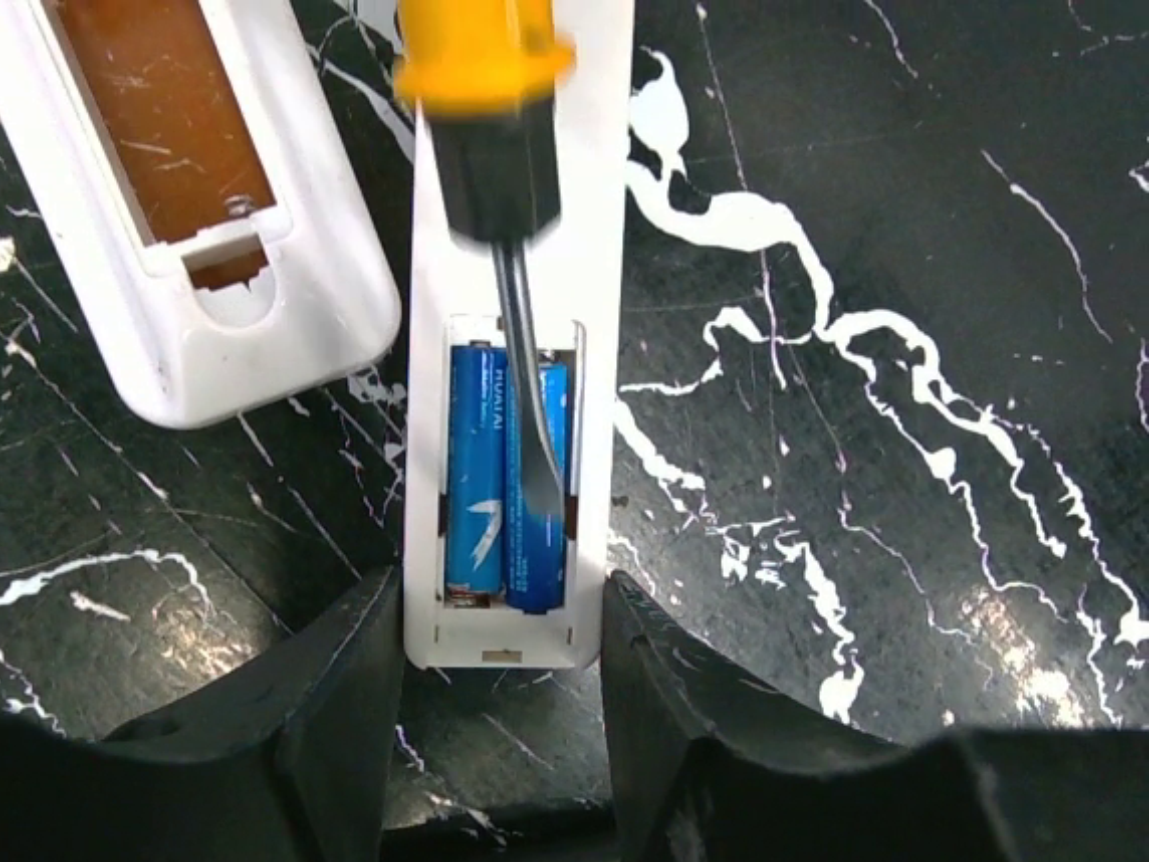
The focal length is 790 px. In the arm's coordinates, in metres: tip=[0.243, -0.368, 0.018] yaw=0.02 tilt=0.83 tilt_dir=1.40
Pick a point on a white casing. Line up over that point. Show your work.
White casing: pixel (575, 260)
Going straight down, the gripper lands at: (499, 591)
Error right in the picture ≈ 0.008 m
Error up in the picture ≈ 0.059 m
Picture right, in the arm's axes = (cos(yaw), sin(yaw)) = (cos(0.02), sin(0.02)) = (1.000, 0.020)
Picture up, in the arm's axes = (-sin(yaw), cos(yaw)) = (-0.020, 1.000)
Move = error right * picture right + error up * picture up = 0.008 * (1.000, 0.020) + 0.059 * (-0.020, 1.000) = (0.007, 0.059) m
New position = tip + move = (0.243, -0.368) + (0.007, 0.059) = (0.250, -0.309) m
Length of the move = sqrt(0.007^2 + 0.059^2) = 0.059 m
Already lined up (within 0.02 m)? 0.059 >= 0.02, so no
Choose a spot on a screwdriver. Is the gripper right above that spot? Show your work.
Screwdriver: pixel (487, 61)
Going straight down, the gripper lands at: (499, 591)
Error right in the picture ≈ -0.016 m
Error up in the picture ≈ 0.064 m
Picture right, in the arm's axes = (cos(yaw), sin(yaw)) = (cos(0.02), sin(0.02)) = (1.000, 0.020)
Picture up, in the arm's axes = (-sin(yaw), cos(yaw)) = (-0.020, 1.000)
Move = error right * picture right + error up * picture up = -0.016 * (1.000, 0.020) + 0.064 * (-0.020, 1.000) = (-0.017, 0.064) m
New position = tip + move = (0.243, -0.368) + (-0.017, 0.064) = (0.226, -0.304) m
Length of the move = sqrt((-0.017)^2 + 0.064^2) = 0.066 m
Lined up (within 0.02 m)? 0.066 >= 0.02, so no
